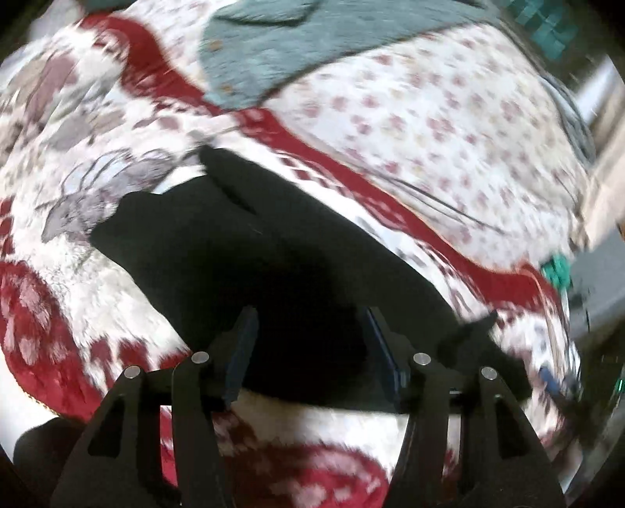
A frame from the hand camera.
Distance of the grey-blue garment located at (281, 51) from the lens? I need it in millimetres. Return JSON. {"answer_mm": 310}
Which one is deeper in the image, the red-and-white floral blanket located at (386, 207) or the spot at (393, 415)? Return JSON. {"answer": "red-and-white floral blanket located at (386, 207)"}
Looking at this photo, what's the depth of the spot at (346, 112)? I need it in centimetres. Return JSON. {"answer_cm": 37.9}
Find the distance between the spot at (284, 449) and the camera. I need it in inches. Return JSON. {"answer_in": 5.1}
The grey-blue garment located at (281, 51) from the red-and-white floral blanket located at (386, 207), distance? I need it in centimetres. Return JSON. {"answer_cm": 34.1}
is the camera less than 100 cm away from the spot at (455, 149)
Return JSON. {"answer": true}
